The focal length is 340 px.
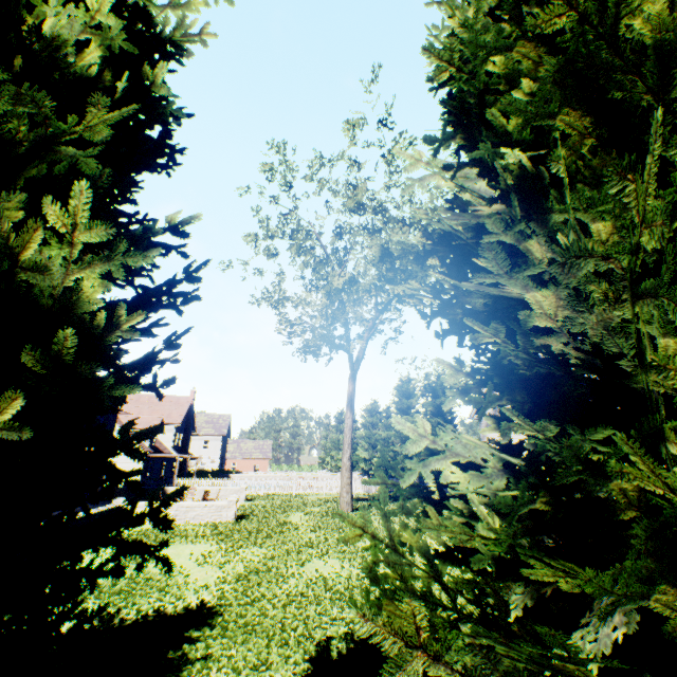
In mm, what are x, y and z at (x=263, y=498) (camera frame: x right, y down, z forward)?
(-5752, 12361, 26109)

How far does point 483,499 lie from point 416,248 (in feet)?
63.4

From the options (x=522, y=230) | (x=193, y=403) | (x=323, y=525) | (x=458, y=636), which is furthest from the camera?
(x=193, y=403)

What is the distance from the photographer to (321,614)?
25.8ft

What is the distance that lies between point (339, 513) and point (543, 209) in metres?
2.77

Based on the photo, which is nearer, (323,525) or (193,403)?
(323,525)

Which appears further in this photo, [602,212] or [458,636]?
[602,212]

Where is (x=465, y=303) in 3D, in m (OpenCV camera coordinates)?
(1.23, -0.34, 3.27)

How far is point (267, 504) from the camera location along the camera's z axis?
22.9 metres

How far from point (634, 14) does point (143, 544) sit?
4.55 m

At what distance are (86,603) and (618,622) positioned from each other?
10690 millimetres

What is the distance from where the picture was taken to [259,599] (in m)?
8.38

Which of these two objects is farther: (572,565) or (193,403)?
(193,403)

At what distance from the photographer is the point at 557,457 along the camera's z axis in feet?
6.97

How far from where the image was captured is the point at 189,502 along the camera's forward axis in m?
16.0

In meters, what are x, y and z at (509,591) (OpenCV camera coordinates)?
(1.16, 1.72, 2.30)

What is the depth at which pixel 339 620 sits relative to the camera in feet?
25.1

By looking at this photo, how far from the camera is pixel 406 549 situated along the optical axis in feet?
39.5

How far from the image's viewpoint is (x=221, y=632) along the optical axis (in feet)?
23.3

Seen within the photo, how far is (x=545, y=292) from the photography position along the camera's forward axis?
2084 mm

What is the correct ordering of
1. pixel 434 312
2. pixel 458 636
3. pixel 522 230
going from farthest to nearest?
pixel 434 312 > pixel 522 230 > pixel 458 636

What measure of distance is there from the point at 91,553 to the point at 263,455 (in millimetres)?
72183

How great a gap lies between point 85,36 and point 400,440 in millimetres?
42811
